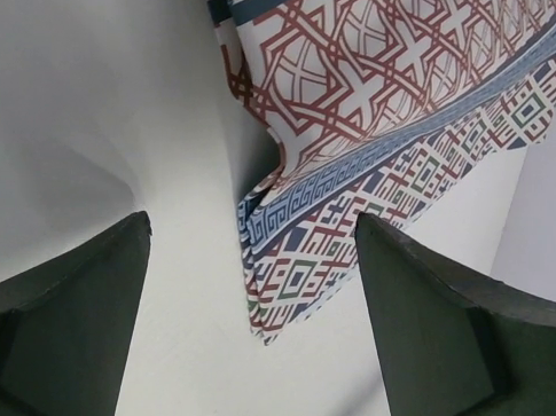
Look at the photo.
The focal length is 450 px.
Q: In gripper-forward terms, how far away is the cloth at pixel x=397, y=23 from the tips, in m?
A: 0.074 m.
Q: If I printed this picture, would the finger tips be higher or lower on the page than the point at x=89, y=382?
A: Higher.
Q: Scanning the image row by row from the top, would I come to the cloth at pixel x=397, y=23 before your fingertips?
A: Yes.
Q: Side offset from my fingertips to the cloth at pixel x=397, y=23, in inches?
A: Right: 2.2 in.
